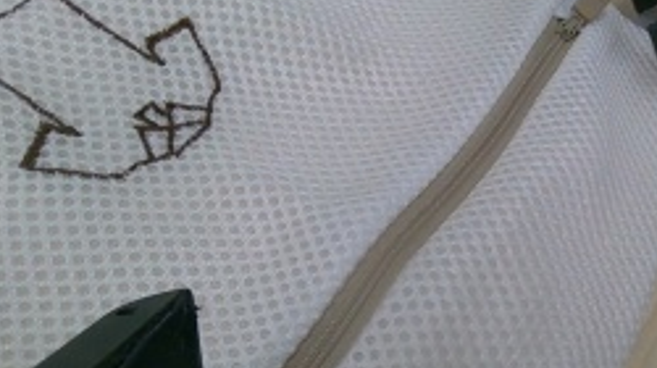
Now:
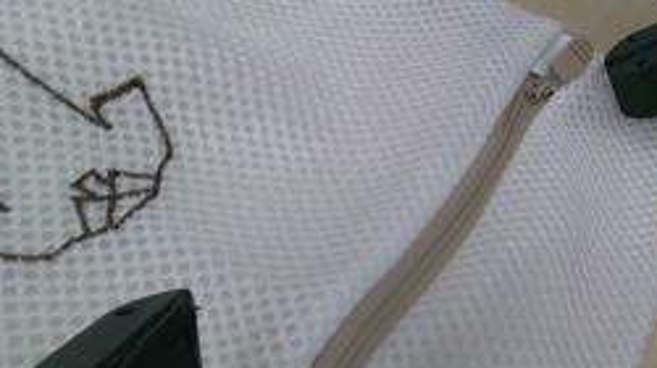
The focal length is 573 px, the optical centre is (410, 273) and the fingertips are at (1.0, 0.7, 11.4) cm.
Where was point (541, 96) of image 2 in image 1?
[571, 33]
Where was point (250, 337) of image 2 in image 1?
[300, 247]
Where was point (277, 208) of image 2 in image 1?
[317, 137]
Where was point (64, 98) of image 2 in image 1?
[122, 38]
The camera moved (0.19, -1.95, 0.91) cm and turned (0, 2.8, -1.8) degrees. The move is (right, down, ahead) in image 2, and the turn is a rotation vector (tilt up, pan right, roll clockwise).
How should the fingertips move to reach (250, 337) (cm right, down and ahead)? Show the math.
In image 1: (300, 247)
Lens distortion: small
Without the rotation = (300, 247) rotated by (0, -2.8, 1.8) degrees = (272, 243)
Parallax in y = 243 - 337 = -94 px
Pixels from centre = 243 - 273 = -30 px
Depth = (focal length * move down - pixels from centre * move ahead) / parallax = (573 * (-1.95) - (-30) * 0.91) / (-94) = (-1117.35 - (-27.3)) / (-94) = -1090.05 / (-94) = 11.6 cm
Right of the camera = (x - centre x) * depth / focal length = (250 - 410) * 11.6 / 573 = -3.2 cm
Down from the camera = (y - centre y) * depth / focal length = (337 - 273) * 11.6 / 573 = 1.3 cm
Offset = (right, down, depth) - fingertips = (-3.2, 1.3, 11.6) - (1.0, 0.7, 11.4) = (-4.2, 0.6, 0.2) cm
Would closing now pinch that exact spot? maybe
